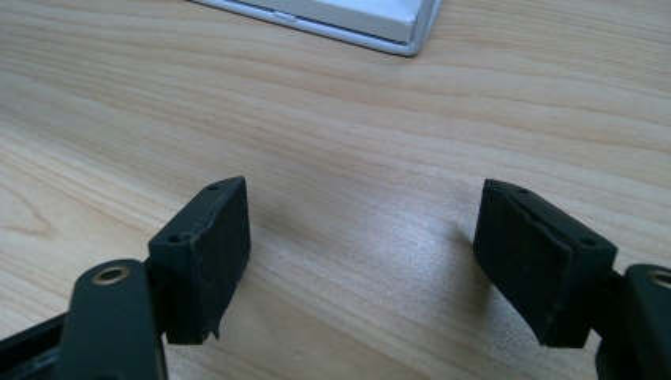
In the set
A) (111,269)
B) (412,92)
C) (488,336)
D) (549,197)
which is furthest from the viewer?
(412,92)

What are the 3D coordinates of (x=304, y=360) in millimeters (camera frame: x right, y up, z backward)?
(-8, -45, -90)

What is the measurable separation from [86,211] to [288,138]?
70mm

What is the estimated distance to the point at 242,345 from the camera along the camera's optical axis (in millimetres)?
92

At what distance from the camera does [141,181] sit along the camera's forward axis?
116 mm

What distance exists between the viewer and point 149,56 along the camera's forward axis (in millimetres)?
144

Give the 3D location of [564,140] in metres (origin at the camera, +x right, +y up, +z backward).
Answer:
(0.084, 0.018, -0.125)

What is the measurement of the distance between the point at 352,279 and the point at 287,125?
6.1cm

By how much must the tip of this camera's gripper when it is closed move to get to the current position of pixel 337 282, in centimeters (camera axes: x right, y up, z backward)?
(-0.8, -2.0, 1.2)

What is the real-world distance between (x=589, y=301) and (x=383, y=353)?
50 millimetres

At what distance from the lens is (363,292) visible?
99mm

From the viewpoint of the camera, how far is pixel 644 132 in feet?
0.417

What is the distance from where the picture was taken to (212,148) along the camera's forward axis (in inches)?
4.81

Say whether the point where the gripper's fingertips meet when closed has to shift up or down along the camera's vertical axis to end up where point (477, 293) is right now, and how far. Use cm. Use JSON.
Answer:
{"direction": "down", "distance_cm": 2.4}

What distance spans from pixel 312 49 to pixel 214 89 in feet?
0.145

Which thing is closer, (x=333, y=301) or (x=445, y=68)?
(x=333, y=301)

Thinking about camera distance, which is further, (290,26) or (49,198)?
(290,26)

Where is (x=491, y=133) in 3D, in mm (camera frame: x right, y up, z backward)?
(57, 21, -126)

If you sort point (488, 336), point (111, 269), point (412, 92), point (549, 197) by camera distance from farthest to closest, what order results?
point (412, 92) > point (549, 197) > point (488, 336) > point (111, 269)

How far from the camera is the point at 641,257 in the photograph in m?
0.105

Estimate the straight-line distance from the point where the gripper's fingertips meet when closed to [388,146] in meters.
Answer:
0.026

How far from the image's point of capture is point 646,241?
4.21 inches

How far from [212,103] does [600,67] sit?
15.9 centimetres

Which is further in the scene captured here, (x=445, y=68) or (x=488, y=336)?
(x=445, y=68)

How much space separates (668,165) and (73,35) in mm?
241

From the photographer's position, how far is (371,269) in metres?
0.102

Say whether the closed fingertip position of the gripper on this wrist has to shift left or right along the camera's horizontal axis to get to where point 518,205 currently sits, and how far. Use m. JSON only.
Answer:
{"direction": "right", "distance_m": 0.031}
